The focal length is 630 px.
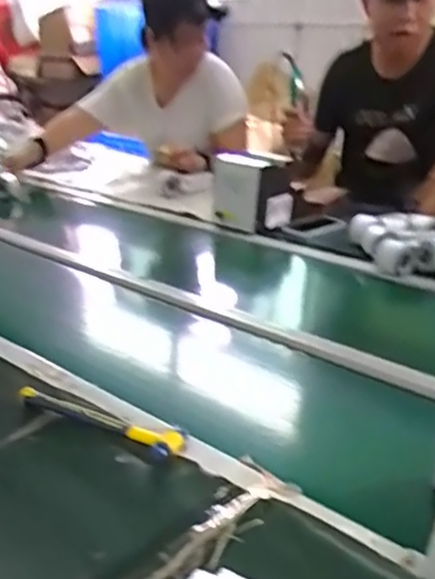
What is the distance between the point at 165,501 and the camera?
2.215ft

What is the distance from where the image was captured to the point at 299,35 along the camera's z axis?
1.834 meters

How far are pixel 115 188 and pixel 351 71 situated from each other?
683mm

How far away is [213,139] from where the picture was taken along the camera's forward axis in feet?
6.846

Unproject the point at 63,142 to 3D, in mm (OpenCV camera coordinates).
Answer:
(-469, -414, 2011)

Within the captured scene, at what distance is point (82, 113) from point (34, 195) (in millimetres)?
268

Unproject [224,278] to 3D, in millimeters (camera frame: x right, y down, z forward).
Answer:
(10, -14, 1592)

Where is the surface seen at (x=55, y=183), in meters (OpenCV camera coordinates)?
(-0.493, -0.298, 1.993)

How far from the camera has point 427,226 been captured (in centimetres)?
138.6

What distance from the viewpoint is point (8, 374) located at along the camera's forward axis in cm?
91.9

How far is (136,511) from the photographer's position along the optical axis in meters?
0.682

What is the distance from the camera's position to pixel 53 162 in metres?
1.994

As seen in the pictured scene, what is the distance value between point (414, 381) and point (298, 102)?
0.980m

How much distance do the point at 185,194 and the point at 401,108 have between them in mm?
565

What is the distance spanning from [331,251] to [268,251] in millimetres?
135

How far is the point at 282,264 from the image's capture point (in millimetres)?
1659

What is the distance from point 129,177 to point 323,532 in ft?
5.182

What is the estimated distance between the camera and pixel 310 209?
62.41 inches
